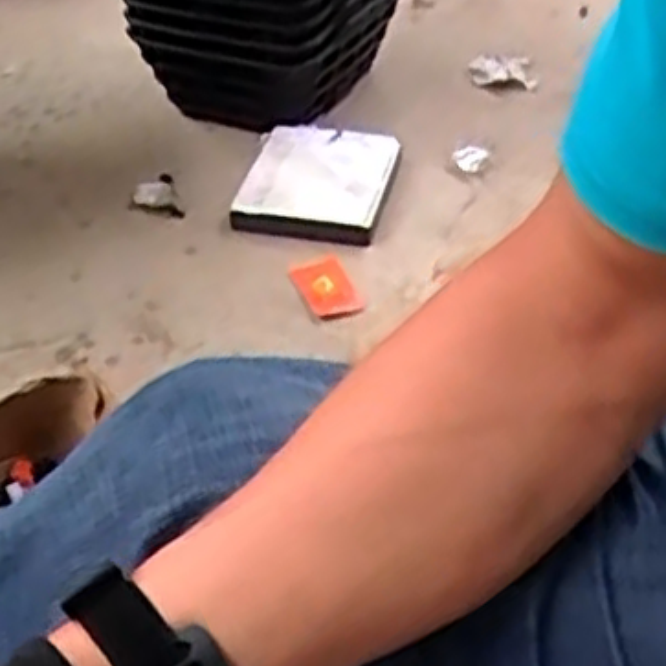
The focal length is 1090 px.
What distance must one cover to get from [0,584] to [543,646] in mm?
235

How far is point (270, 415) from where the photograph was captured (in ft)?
1.483

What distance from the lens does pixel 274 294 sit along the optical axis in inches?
43.05

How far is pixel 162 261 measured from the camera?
113.3 centimetres

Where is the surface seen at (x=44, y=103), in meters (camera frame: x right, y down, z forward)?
(-0.387, -0.308, 1.450)

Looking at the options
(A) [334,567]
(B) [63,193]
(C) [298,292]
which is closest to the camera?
(A) [334,567]

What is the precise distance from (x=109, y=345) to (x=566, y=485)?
702mm

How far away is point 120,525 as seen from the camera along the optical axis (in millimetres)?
459

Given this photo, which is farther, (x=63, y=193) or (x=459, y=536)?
(x=63, y=193)

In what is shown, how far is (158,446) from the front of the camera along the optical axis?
46.6 centimetres

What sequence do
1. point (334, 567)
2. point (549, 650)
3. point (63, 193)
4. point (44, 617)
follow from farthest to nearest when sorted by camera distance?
point (63, 193)
point (44, 617)
point (549, 650)
point (334, 567)

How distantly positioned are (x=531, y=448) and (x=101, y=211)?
2.957ft

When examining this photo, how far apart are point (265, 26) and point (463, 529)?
3.131 ft

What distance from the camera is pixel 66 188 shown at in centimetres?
124.8

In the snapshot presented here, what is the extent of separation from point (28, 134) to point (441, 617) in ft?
3.795

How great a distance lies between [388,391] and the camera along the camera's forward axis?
0.379m

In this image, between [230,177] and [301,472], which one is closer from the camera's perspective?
[301,472]

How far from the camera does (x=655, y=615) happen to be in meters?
0.409

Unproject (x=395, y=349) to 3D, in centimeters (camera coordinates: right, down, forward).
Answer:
(2.2, 0.6, 39.1)

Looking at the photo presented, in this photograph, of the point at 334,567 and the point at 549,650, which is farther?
the point at 549,650

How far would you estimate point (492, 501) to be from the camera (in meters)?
0.370

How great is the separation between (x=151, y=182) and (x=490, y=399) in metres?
0.943

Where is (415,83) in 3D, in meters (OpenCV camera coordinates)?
(0.112, -0.340, 1.470)
